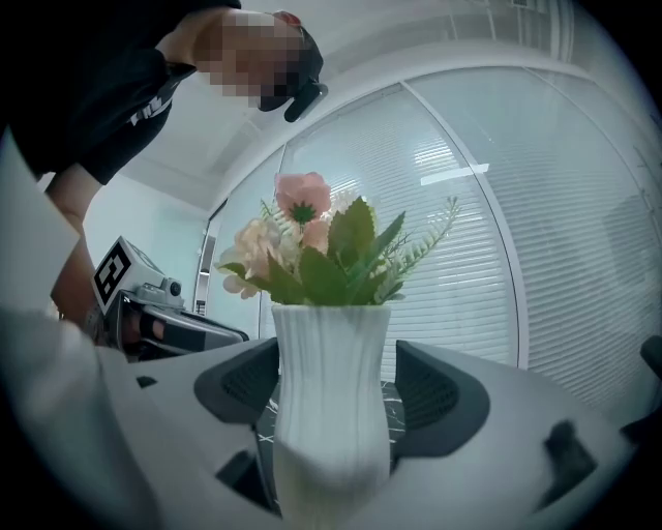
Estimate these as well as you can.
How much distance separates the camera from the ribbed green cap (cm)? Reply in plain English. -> I can't find the ribbed green cap in this picture.
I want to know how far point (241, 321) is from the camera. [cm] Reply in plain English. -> Looking through the camera, point (241, 321) is about 92.2 cm away.
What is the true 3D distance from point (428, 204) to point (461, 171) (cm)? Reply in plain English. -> The distance of point (428, 204) from point (461, 171) is about 19.6 cm.
